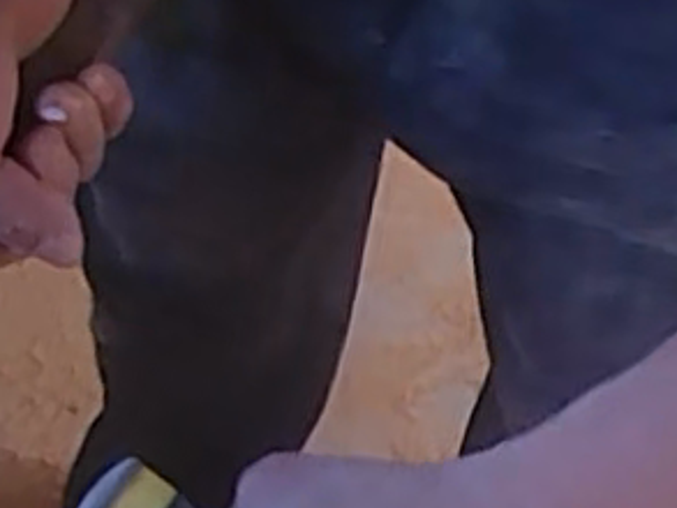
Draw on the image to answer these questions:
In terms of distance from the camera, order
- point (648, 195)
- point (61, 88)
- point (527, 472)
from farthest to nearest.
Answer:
point (648, 195), point (61, 88), point (527, 472)

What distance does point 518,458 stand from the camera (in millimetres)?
334

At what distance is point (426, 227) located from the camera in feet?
4.330

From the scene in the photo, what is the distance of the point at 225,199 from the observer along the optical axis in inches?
27.58

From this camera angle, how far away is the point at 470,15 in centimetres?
58.9

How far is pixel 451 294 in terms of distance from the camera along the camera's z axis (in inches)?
51.58

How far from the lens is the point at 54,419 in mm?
1238

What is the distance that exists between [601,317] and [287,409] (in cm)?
34.8

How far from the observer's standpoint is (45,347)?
1.246 meters

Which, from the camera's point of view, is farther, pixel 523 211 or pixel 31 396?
pixel 31 396

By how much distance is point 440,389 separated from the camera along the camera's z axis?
1276 millimetres

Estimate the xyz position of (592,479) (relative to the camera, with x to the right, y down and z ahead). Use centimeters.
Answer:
(5.7, 5.1, 31.9)

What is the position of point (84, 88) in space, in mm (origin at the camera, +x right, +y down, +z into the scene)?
(-90, -59, 478)

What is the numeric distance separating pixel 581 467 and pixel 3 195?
232 mm

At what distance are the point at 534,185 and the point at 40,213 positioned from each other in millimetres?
226

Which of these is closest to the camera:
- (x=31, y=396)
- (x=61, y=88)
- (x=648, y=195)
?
(x=61, y=88)

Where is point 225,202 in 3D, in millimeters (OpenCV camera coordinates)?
(-58, -27, 701)

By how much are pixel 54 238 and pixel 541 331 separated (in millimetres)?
261

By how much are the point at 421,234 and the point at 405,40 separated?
73.4 centimetres

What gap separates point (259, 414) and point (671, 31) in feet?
1.451

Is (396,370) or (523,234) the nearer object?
(523,234)

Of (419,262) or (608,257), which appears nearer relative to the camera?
(608,257)

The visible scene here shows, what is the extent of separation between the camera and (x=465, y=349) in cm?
129.3
